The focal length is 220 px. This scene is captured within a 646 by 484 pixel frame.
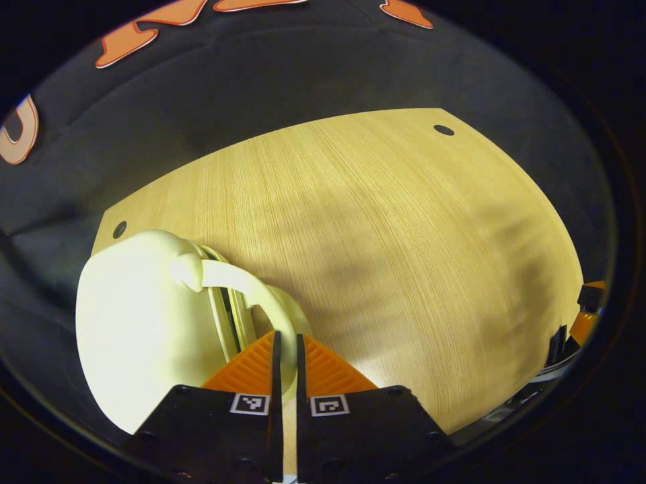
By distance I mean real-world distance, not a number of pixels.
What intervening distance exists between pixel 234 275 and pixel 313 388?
11.3 centimetres

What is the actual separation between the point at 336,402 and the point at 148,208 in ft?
1.89

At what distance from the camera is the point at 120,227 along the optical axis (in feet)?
1.30

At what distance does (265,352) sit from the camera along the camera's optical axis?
11.2 cm

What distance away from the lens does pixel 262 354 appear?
10.9 centimetres

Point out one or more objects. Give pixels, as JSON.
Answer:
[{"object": "cream suitcase", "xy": [148, 330]}]

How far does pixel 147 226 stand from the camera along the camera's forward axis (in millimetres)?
370

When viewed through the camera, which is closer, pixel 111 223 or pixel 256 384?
pixel 256 384

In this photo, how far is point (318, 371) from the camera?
0.10 metres

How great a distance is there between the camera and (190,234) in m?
0.32

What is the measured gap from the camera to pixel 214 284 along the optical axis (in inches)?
6.20

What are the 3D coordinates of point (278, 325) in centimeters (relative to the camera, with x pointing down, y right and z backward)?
(6.9, -3.1, -14.2)

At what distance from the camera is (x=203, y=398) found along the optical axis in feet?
0.18

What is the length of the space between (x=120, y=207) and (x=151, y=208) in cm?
19.8

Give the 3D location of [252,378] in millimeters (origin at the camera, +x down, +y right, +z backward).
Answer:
(79, -32, -84)
